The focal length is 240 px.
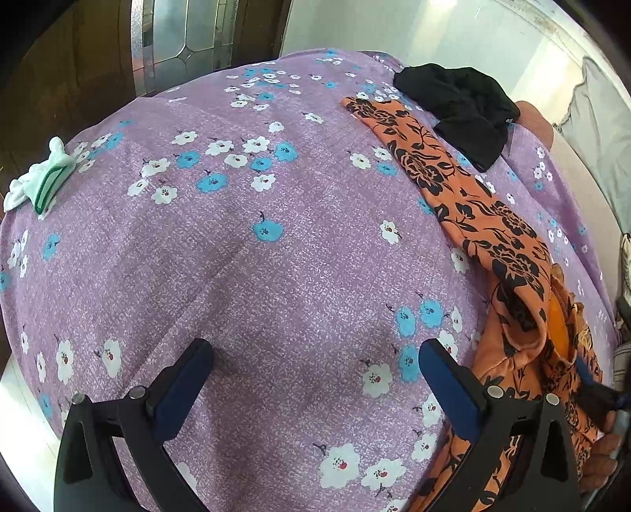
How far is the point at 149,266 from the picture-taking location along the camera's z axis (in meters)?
0.113

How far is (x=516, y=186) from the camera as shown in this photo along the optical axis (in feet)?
1.047

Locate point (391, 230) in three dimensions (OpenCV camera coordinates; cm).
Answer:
(5.6, -3.0, 17.2)

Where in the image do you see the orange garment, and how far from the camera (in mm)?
[489, 236], 183 mm

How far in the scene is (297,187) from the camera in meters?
0.168

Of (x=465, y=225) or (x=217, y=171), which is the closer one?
(x=217, y=171)

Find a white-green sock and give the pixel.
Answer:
(40, 181)

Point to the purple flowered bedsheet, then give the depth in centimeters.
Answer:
[245, 276], 12.6 centimeters

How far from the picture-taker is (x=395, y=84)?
0.358 m

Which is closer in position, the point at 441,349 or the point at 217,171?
the point at 441,349

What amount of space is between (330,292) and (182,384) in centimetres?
8.9

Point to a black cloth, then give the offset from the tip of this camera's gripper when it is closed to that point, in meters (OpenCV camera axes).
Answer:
[462,110], offset (0.251, -0.309, 0.162)

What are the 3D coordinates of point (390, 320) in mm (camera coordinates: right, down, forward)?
(44, 28, 135)

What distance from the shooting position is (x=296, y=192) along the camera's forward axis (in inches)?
6.49

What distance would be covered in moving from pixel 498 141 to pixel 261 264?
494 millimetres

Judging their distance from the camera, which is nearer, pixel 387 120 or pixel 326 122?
pixel 326 122

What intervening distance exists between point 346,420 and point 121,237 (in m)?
0.164

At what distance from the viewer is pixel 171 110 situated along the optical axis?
0.628ft

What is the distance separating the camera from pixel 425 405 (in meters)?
0.114

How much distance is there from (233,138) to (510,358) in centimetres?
27.6

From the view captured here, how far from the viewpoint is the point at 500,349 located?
0.409 ft
